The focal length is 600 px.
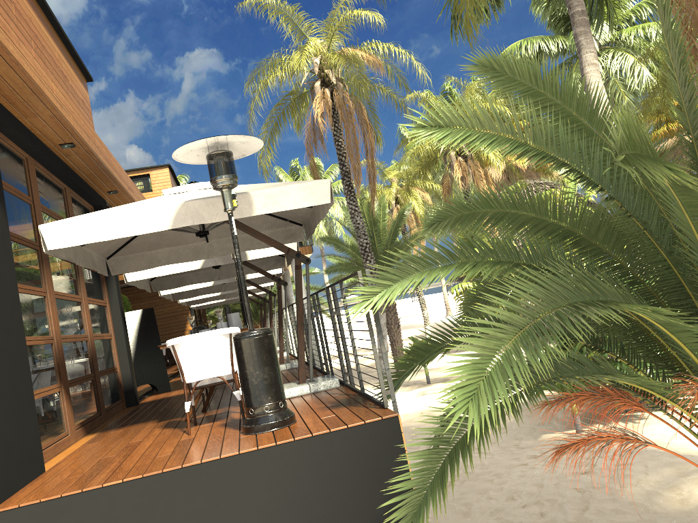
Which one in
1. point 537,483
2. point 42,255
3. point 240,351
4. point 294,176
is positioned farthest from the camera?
point 294,176

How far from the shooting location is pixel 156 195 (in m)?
21.8

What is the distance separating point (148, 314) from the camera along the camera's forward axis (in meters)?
10.1

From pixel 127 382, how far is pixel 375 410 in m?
5.24

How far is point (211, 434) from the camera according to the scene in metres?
4.65

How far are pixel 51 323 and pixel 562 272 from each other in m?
4.72

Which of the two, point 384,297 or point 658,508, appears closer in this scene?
point 384,297

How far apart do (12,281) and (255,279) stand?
955cm

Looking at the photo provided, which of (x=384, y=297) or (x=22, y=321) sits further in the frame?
(x=22, y=321)

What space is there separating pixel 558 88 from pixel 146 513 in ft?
13.5

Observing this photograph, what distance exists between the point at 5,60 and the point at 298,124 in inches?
755

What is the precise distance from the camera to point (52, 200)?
260 inches

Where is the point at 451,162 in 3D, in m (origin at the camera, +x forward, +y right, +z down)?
(22.22, 3.77, -3.22)

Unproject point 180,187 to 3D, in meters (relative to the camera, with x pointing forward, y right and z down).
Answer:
(5.91, -1.65, -0.61)

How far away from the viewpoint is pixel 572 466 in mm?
7581

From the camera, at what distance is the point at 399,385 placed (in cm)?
468

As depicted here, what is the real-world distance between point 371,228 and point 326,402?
16.2 m

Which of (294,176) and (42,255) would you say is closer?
(42,255)

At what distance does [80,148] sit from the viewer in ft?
21.2

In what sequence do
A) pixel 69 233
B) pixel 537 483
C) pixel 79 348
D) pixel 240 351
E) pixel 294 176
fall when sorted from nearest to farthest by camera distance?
pixel 240 351, pixel 69 233, pixel 79 348, pixel 537 483, pixel 294 176

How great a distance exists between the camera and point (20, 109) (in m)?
5.22

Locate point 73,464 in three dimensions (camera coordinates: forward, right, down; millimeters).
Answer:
(4590, -2094, 1628)

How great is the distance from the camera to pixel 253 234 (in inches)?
246
